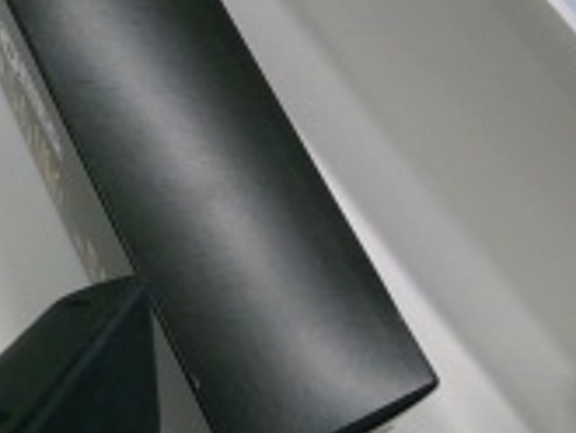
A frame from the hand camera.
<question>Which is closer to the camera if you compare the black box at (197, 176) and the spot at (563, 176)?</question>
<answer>the black box at (197, 176)</answer>
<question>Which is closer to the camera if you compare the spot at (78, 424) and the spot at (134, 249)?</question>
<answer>the spot at (78, 424)</answer>
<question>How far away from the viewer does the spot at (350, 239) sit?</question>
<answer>approx. 6.7 inches</answer>
